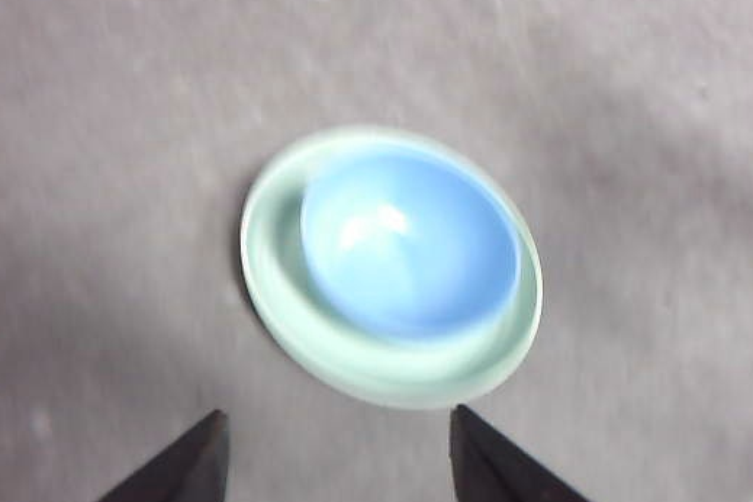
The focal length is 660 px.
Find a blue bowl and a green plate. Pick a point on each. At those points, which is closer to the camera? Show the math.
Blue bowl: at (406, 244), depth ≈ 45.1 cm
Green plate: at (360, 363), depth ≈ 39.7 cm
Comparison: 39.7 < 45.1
Answer: green plate
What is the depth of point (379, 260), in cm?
44.2
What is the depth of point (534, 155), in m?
0.533
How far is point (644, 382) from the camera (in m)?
0.450
